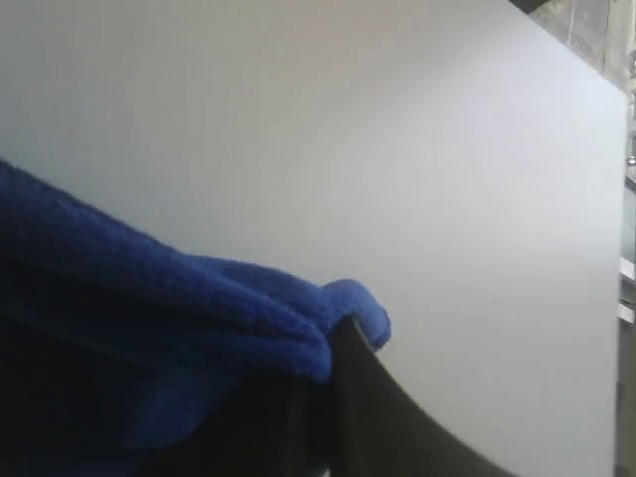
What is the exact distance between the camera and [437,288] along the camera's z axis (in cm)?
27.7

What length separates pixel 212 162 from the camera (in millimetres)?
234

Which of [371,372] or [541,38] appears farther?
[541,38]

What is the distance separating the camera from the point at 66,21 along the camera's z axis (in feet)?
0.717

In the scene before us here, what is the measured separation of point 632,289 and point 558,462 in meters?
0.236

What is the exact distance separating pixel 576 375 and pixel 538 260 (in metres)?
0.074

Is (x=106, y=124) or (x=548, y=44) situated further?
(x=548, y=44)

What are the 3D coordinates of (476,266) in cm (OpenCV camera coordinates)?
(9.6, 2.9, 29.5)

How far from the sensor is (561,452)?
0.944 feet

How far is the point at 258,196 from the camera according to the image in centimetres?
24.1

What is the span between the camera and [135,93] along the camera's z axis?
0.225 meters

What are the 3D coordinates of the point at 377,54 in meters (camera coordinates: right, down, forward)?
(0.037, -0.100, 0.300)

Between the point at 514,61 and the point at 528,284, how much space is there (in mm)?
164

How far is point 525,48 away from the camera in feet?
1.211

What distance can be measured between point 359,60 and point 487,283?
154 mm

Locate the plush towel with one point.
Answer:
(150, 288)

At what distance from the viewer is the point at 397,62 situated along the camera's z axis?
0.305 metres

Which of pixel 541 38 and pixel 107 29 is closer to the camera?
pixel 107 29
